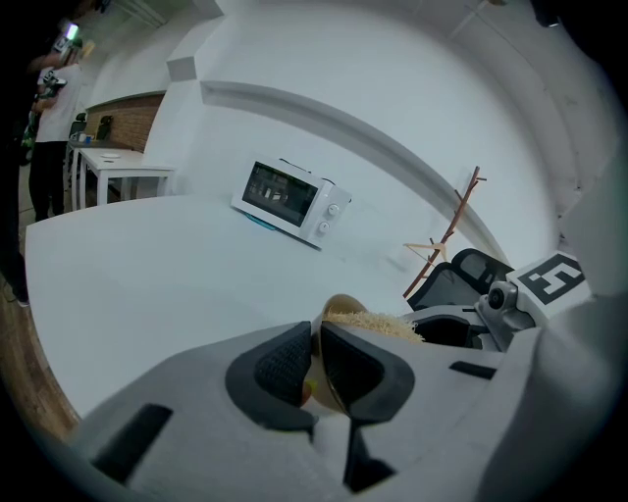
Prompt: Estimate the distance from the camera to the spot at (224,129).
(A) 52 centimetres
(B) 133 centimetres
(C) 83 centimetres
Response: (C)

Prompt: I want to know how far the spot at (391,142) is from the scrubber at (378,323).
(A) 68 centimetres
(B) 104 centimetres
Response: (B)

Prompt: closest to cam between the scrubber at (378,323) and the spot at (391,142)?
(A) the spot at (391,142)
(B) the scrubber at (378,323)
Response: (B)

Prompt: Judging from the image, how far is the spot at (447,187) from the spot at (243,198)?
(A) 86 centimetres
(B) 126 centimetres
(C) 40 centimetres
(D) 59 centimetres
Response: (B)

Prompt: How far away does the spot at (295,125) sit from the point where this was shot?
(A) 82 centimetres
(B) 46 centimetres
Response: (A)

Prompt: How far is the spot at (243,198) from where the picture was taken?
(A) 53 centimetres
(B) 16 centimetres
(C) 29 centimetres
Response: (A)

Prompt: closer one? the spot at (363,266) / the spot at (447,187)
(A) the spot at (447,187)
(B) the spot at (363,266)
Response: (B)

